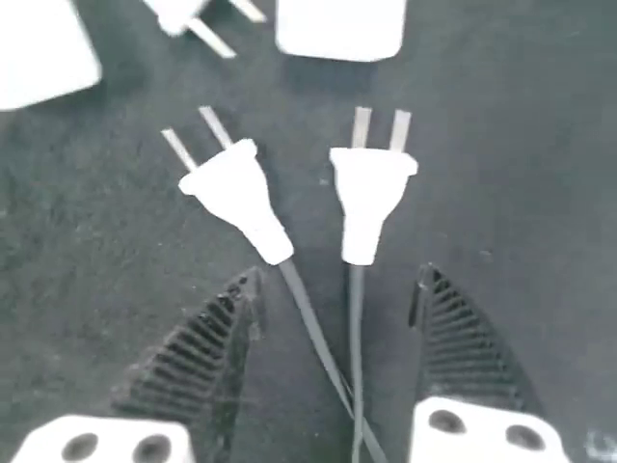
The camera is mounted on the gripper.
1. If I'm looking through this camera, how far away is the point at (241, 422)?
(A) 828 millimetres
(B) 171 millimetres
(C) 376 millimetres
B
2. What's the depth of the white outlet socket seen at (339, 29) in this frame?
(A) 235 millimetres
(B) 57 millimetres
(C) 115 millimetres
C
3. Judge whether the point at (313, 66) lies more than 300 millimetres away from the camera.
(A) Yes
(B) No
B
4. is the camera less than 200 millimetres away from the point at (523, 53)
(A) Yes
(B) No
A
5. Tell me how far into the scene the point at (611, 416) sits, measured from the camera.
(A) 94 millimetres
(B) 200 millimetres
B
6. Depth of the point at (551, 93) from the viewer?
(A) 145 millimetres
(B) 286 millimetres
A
